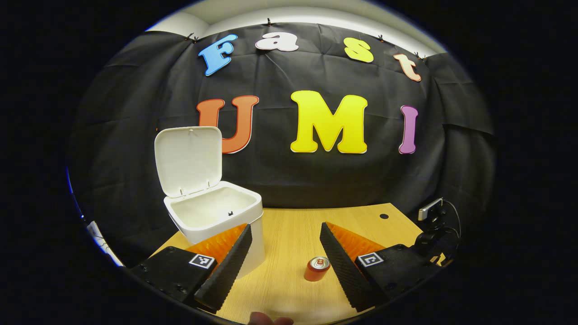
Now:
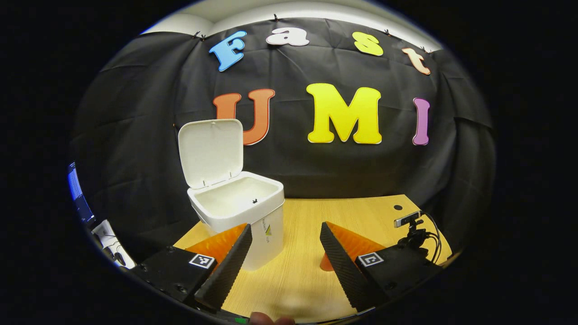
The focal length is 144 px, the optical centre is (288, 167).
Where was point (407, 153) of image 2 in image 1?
[393, 162]
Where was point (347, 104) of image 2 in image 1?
[333, 112]
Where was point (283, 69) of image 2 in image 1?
[269, 75]
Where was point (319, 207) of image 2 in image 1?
[303, 217]
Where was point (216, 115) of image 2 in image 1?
[198, 121]
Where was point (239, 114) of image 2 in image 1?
[221, 121]
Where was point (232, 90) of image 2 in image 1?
[216, 95]
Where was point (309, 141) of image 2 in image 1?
[291, 151]
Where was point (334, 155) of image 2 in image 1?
[317, 165]
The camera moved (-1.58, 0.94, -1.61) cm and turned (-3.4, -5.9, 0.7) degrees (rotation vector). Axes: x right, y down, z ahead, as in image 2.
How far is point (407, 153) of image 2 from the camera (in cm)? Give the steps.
Match in image 1: (393, 162)
Lens distortion: too large to triangulate
Depth by eye ≈ 55.7 cm
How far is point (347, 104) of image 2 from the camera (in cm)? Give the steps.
Match in image 1: (333, 112)
Lens distortion: too large to triangulate
Depth by eye ≈ 53.8 cm
